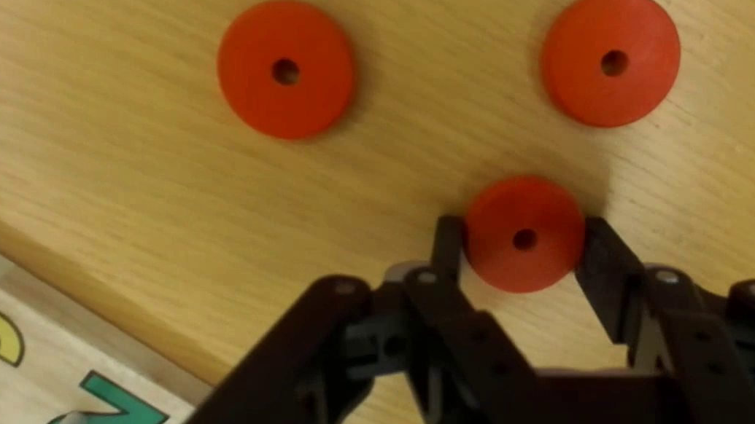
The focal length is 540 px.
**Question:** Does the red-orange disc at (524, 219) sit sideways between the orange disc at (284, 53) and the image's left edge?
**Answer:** no

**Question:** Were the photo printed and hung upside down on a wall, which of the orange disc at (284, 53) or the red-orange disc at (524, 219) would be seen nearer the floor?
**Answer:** the orange disc

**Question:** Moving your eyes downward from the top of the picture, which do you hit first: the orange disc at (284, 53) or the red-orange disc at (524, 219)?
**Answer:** the orange disc

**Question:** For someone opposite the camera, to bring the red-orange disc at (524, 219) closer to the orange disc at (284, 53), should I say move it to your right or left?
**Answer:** right

